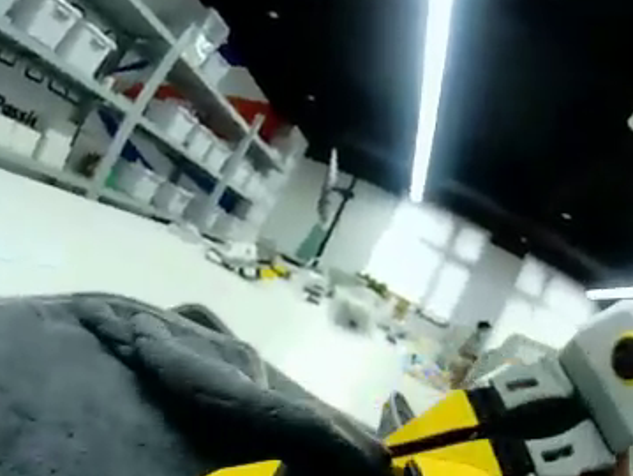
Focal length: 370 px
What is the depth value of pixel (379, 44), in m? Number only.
3.029
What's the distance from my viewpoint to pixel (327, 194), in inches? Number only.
86.7
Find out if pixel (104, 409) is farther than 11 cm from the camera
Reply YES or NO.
YES
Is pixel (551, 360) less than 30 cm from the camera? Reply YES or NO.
YES
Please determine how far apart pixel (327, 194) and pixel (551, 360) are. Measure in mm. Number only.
2047
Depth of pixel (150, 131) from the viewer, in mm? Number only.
2553
